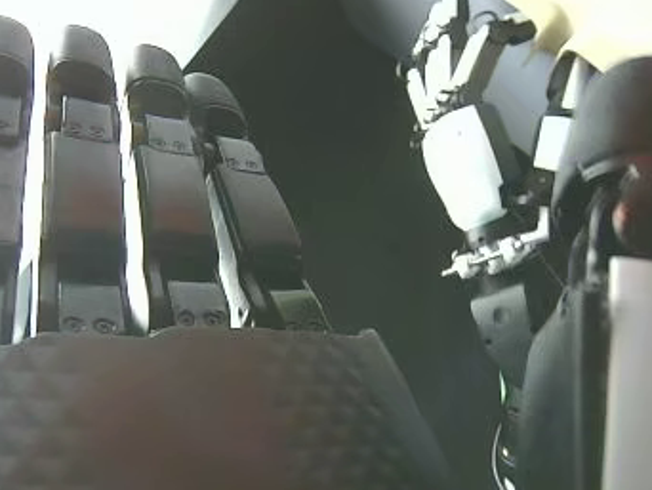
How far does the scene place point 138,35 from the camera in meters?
0.62

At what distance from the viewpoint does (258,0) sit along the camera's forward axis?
29.05 inches

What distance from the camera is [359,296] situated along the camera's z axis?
0.85 meters

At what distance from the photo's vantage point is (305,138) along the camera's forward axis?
0.87m

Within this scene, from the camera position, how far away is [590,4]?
43.4cm

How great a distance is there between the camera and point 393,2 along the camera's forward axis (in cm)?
72.8

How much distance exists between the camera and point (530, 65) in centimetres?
60.1
